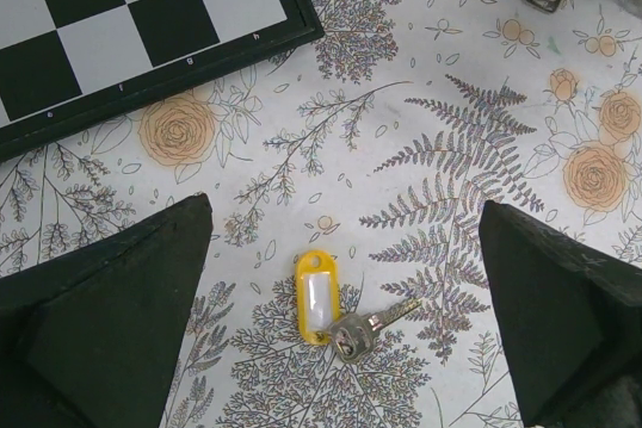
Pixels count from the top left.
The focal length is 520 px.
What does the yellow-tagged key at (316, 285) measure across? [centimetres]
2 centimetres
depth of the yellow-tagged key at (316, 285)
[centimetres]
27 centimetres
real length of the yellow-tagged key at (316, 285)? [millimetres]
49 millimetres
